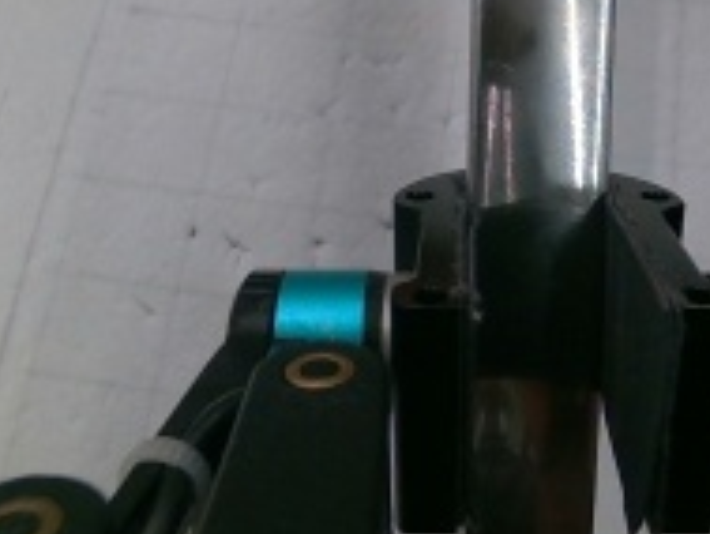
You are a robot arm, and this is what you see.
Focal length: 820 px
point (550, 520) depth value - 4 inches.
polished shaft in frame - 1.
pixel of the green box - Not in this picture.
point (261, 84) depth (from camera) - 7 inches.
